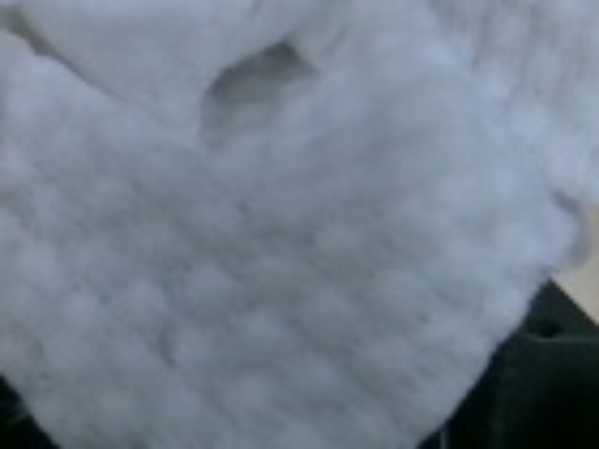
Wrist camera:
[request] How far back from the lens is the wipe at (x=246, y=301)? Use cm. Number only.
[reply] 5.9
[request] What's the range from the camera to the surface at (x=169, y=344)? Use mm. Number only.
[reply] 59
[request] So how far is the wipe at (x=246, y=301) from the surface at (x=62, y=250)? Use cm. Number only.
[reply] 1.2
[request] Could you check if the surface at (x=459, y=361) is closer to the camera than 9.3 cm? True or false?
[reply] True.
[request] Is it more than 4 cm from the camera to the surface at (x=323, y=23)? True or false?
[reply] True.
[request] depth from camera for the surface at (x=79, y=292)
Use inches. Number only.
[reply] 2.3
